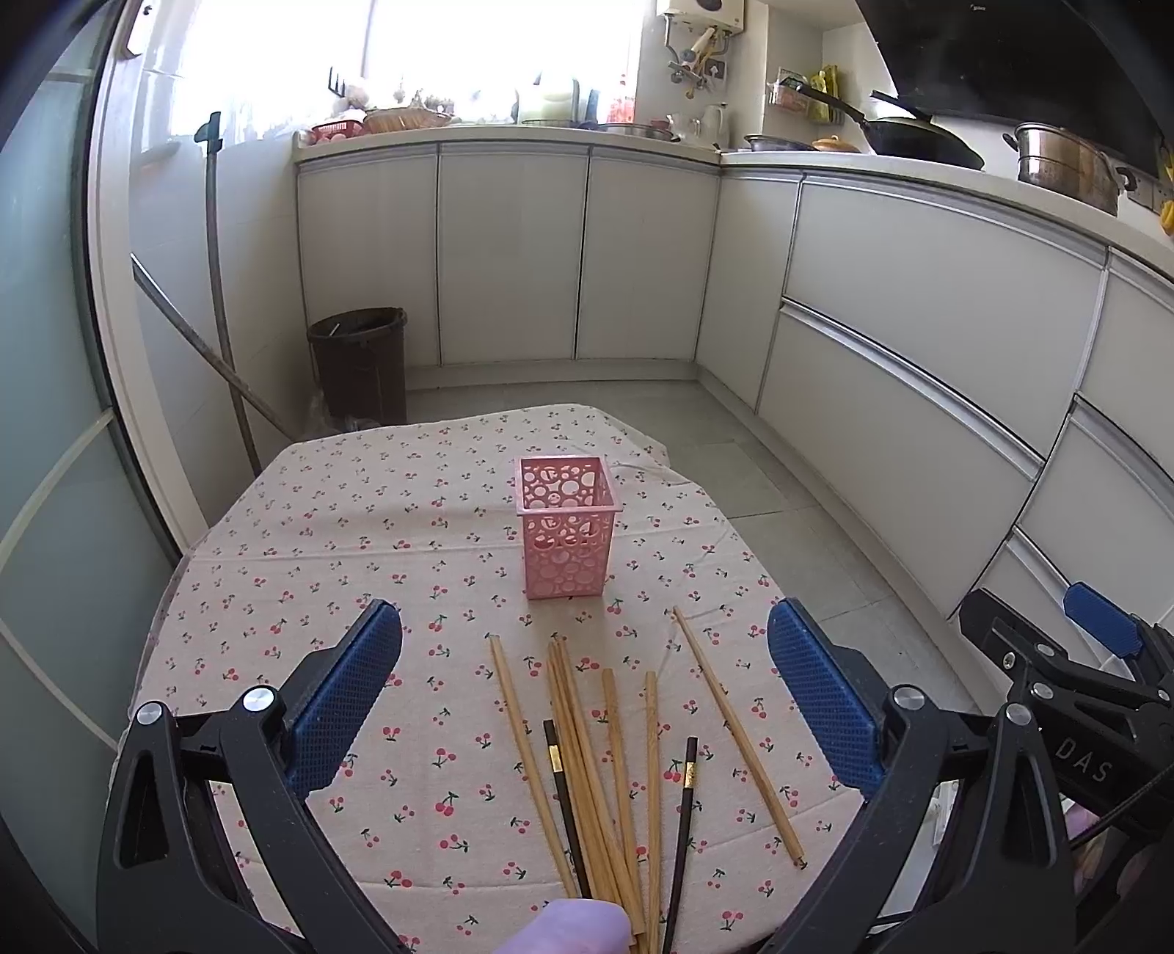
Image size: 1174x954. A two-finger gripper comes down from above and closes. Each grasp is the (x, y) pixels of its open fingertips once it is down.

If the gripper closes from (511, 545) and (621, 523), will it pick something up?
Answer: Yes

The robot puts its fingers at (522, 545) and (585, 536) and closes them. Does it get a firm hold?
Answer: No

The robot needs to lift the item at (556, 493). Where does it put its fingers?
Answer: [[509, 529], [621, 525]]

